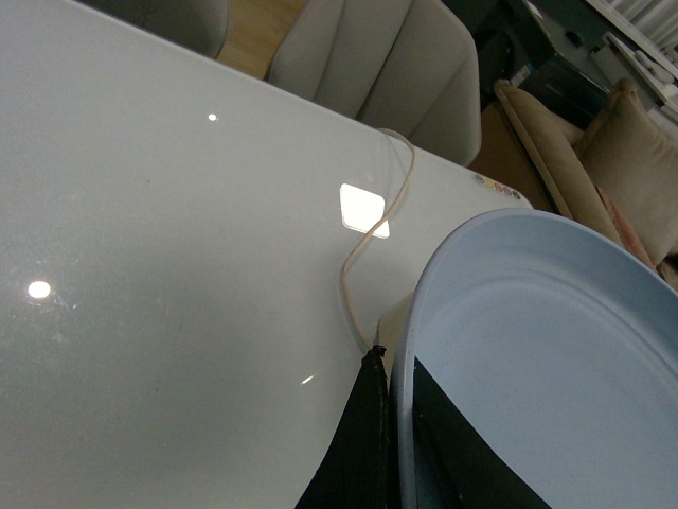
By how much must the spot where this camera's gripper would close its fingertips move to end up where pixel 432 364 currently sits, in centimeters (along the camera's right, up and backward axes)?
(1.9, -1.0, -2.5)

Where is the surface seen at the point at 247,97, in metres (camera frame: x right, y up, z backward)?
(-0.135, 0.240, -0.619)

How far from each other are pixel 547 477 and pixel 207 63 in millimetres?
655

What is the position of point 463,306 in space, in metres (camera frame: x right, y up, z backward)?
(0.043, -0.016, -0.146)

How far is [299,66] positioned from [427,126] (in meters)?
0.31

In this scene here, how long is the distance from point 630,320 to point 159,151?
1.546 ft

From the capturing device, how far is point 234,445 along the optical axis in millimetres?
348

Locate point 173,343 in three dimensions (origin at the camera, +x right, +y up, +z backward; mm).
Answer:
(-145, -72, -368)

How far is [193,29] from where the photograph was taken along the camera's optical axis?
2.133 ft

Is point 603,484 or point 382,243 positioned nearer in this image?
point 603,484

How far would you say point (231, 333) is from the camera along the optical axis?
15.81 inches

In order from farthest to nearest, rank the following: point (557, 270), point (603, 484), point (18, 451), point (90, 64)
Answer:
1. point (90, 64)
2. point (18, 451)
3. point (557, 270)
4. point (603, 484)

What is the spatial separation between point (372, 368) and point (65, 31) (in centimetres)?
61.8

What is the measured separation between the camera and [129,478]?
0.30m

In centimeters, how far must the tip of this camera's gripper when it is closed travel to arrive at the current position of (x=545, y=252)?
9.9

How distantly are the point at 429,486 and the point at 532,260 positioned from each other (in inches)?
4.64

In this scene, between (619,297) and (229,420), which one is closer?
(619,297)

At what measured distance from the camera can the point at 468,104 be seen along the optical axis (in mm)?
868

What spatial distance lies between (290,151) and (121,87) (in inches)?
8.76

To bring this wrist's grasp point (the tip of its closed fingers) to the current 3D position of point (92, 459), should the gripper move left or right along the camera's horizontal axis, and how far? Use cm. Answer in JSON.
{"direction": "left", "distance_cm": 18.3}

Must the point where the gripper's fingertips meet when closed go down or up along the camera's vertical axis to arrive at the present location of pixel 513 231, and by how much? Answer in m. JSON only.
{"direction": "up", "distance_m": 0.032}

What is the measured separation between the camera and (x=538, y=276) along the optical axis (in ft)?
0.55

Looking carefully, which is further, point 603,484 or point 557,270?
point 557,270

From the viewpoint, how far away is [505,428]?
129 millimetres

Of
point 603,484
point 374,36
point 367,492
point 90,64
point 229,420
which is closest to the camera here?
point 367,492

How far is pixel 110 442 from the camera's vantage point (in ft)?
1.00

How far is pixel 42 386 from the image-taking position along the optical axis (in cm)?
30.3
